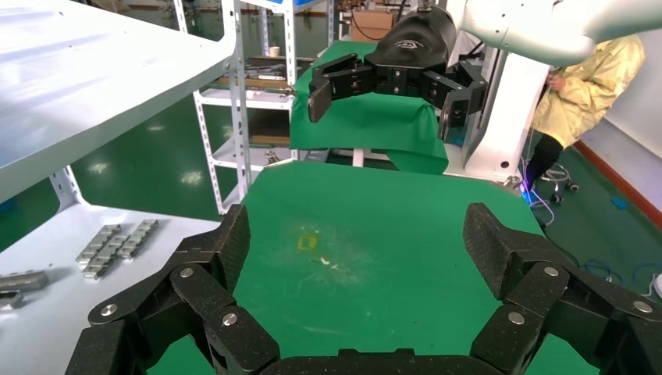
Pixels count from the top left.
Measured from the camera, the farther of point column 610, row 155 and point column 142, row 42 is point column 610, row 155.
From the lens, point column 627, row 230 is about 198.8cm away.
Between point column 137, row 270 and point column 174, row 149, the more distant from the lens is point column 174, row 149.
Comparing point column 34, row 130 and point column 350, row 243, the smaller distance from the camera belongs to point column 34, row 130.
